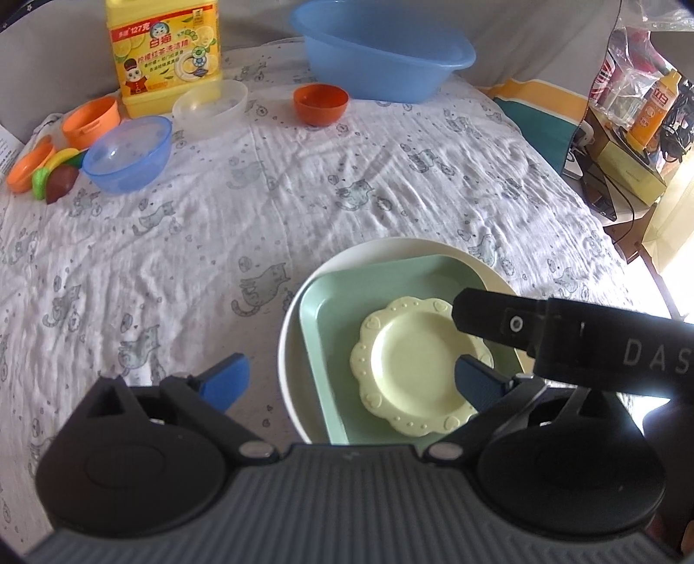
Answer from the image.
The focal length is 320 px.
> Estimate the distance from the camera to the surface at column 120, row 339.
7.6 inches.
> is the surface at column 554, row 42 nearer to camera compared to the surface at column 350, row 463
No.
> In terms of distance to the camera, which is greater: the surface at column 277, row 295 or the surface at column 154, row 136?
The surface at column 154, row 136.
> Length of the straight line joining the surface at column 277, row 295 and the surface at column 154, row 136?
9.6 inches.
> The surface at column 201, row 404 — depth?
3.0 inches.
> How far would I have to move to get from the surface at column 554, row 42 to the surface at column 331, row 304 in a straight line?
24.9 inches.
> What's the as-the-crow-flies distance from the surface at column 120, row 339 to the surface at column 350, row 463?
8.6 inches.
> Where along the depth axis is the surface at column 331, row 304, counting from the camera?
8.8 inches.
